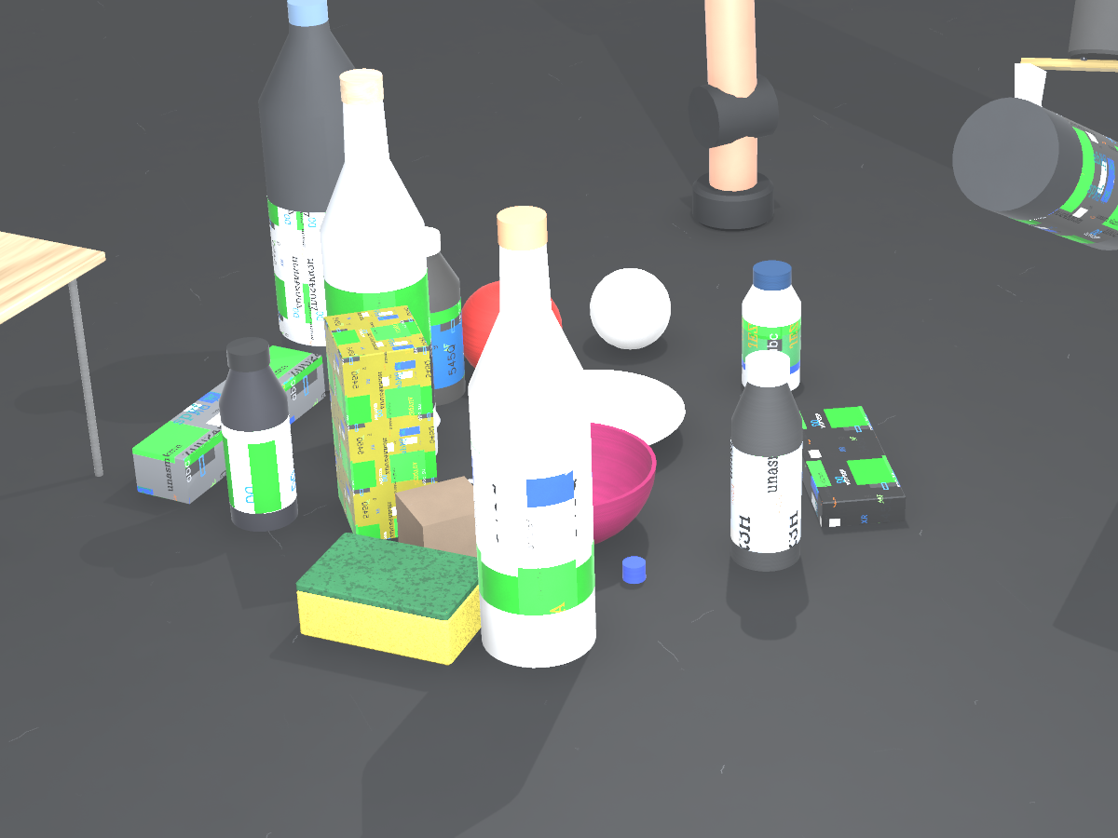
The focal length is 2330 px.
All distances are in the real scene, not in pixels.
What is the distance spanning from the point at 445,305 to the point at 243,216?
46.1 centimetres

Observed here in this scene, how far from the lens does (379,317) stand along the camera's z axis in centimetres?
164.6

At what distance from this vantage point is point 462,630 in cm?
152.2

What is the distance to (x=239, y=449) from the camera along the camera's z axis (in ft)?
5.407

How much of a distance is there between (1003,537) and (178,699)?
0.584 metres

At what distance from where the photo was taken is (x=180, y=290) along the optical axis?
2058mm

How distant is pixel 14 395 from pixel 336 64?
386 mm

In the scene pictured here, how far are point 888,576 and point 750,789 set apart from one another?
262 millimetres

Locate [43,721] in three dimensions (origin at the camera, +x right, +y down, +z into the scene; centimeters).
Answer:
(-32.6, 19.1, 147.3)

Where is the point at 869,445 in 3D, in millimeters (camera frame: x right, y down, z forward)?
(230, 20, 1721)

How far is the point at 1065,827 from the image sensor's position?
1.346 meters

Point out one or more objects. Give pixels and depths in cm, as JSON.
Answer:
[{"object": "sponge", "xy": [391, 598], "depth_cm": 151.4}]

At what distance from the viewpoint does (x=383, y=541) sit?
1.579 metres

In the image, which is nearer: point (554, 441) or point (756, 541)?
point (554, 441)

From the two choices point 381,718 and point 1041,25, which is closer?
point 381,718

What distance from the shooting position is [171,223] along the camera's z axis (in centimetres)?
219.8

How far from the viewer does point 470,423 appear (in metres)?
1.459
